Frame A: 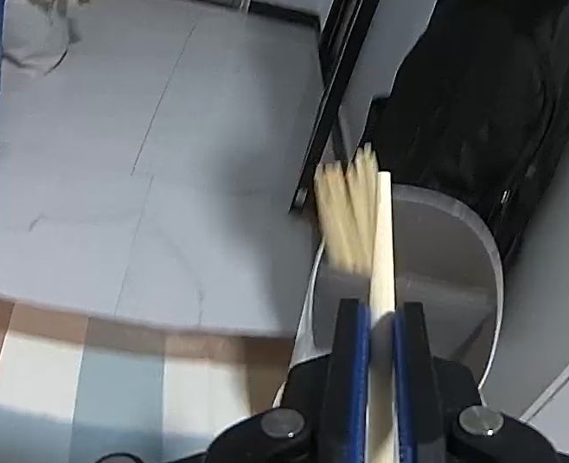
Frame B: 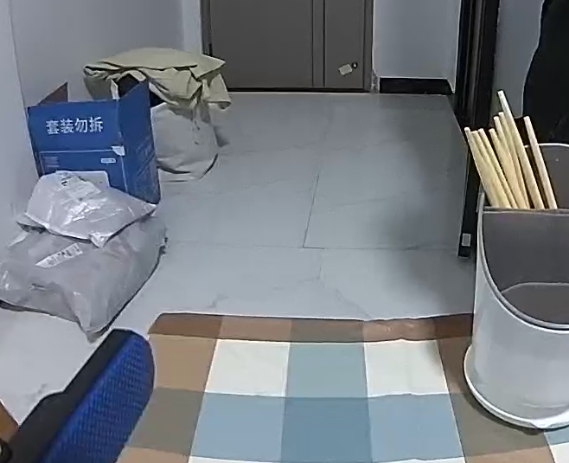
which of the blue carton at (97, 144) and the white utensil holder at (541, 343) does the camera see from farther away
The blue carton.
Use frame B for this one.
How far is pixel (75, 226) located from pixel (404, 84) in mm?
1794 mm.
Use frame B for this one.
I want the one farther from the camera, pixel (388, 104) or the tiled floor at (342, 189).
Pixel (388, 104).
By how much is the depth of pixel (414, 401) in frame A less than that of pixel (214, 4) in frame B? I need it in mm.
2295 mm.
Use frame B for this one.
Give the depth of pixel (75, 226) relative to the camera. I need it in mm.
1162 mm.
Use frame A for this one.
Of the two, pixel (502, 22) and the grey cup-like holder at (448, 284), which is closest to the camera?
The grey cup-like holder at (448, 284).
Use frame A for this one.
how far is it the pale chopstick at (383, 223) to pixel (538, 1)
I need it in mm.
435 mm.
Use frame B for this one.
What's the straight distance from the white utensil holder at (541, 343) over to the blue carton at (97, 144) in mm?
1194 mm.
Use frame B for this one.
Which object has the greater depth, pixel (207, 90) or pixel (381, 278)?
Pixel (207, 90).
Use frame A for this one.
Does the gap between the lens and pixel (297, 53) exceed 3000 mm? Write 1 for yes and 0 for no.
0
